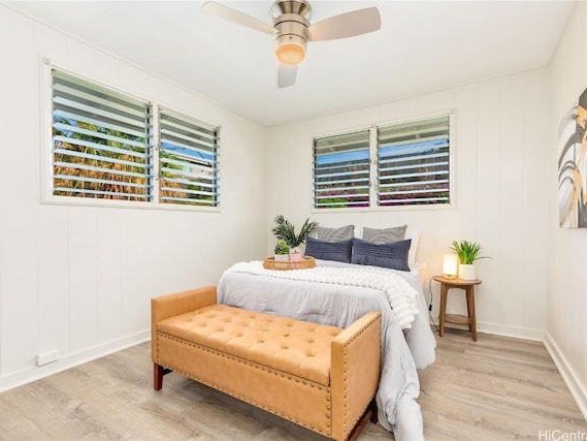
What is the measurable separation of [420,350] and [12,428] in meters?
2.53

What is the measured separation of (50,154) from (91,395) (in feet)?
6.00

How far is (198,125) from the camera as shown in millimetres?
3750

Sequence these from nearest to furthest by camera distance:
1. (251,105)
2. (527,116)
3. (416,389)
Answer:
(416,389), (527,116), (251,105)

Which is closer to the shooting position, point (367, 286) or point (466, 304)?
point (367, 286)

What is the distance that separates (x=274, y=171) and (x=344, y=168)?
1.16 meters

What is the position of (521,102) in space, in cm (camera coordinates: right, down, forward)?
(233, -120, 313)

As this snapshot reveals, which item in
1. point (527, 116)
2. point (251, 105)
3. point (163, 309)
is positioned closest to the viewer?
point (163, 309)

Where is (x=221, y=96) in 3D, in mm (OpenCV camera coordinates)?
(-888, -1521, 3764)

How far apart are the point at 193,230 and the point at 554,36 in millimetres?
3904

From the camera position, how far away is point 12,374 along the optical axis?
2.18 meters

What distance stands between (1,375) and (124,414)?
105cm

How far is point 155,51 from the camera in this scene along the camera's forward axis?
9.10 ft

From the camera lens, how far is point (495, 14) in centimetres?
229

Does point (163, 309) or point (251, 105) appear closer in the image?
point (163, 309)

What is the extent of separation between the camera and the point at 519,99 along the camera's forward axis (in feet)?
10.3

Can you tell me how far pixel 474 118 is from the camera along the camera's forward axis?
337cm

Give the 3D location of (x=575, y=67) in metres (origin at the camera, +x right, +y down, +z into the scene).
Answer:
(2.01, -1.09, 2.20)

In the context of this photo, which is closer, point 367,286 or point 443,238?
point 367,286

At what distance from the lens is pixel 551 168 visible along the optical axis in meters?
2.94

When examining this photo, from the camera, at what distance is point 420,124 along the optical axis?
3.72m

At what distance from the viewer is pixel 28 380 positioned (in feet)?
7.36

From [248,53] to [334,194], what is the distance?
7.10 ft
